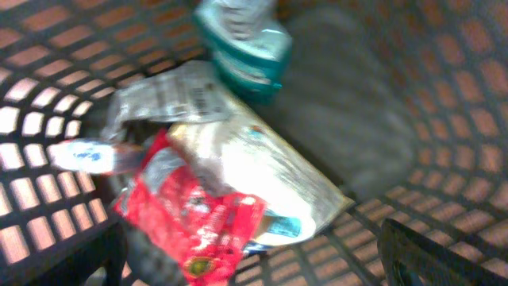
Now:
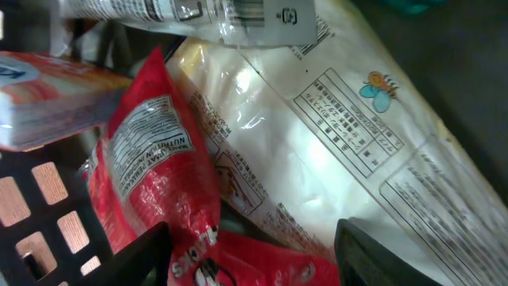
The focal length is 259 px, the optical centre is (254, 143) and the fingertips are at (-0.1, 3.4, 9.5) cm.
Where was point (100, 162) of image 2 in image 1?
[138, 183]
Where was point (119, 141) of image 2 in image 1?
[151, 168]
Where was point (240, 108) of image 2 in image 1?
[204, 146]
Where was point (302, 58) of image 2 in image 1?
[226, 124]
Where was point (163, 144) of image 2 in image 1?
[175, 164]
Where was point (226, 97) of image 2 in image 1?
[197, 143]
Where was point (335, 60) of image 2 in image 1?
[238, 123]
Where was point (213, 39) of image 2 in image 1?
[189, 121]
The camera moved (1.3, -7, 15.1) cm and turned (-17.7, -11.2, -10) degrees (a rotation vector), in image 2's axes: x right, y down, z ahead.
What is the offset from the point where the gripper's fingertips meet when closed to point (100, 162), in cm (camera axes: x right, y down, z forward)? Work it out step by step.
Same point in image 1: (138, 183)
Lens distortion: small
Without the rotation = (138, 183) rotated by (17.7, 11.2, 10) degrees = (196, 87)
Disparity in x = 196 - 100 = 96 px
Pixels from centre = 196 - 254 = -58 px
Depth = (focal length * move right - pixels from centre * move ahead) / disparity = (259 * 1.3 - (-58) * 15.1) / 96 = (336.7 - (-875.8)) / 96 = 1212.5 / 96 = 12.6 cm
Right of the camera = (x - centre x) * depth / focal length = (100 - 254) * 12.6 / 259 = -7.5 cm
Down from the camera = (y - centre y) * depth / focal length = (162 - 143) * 12.6 / 259 = 0.9 cm
Offset = (right, down, depth) - fingertips = (-7.5, 0.9, 12.6) - (-0.1, 3.4, 9.5) = (-7.4, -2.5, 3.1) cm
Between the fingers? no
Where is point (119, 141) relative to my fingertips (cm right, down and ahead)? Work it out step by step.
Same point in image 1: (151, 168)
Lens distortion: small
Without the rotation = (151, 168) rotated by (17.7, 11.2, 10) degrees = (208, 74)
Disparity in x = 208 - 119 = 89 px
Pixels from centre = 208 - 254 = -46 px
Depth = (focal length * move right - pixels from centre * move ahead) / disparity = (259 * 1.3 - (-46) * 15.1) / 89 = (336.7 - (-694.6)) / 89 = 1031.3 / 89 = 11.6 cm
Right of the camera = (x - centre x) * depth / focal length = (119 - 254) * 11.6 / 259 = -6.0 cm
Down from the camera = (y - centre y) * depth / focal length = (141 - 143) * 11.6 / 259 = -0.1 cm
Offset = (right, down, depth) - fingertips = (-6.0, -0.1, 11.6) - (-0.1, 3.4, 9.5) = (-5.9, -3.5, 2.1) cm
Between the fingers? no
